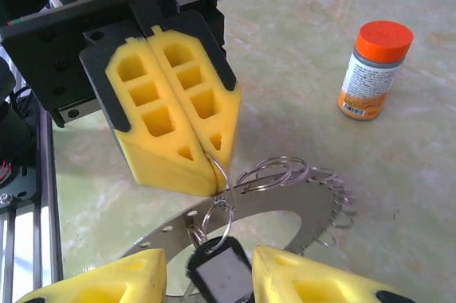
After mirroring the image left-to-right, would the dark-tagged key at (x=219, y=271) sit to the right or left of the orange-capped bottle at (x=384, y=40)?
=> right
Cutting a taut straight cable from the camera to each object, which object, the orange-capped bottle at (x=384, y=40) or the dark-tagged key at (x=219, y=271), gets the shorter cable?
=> the dark-tagged key
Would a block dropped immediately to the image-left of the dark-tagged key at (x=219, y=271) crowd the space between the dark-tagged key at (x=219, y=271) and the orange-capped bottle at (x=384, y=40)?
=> no
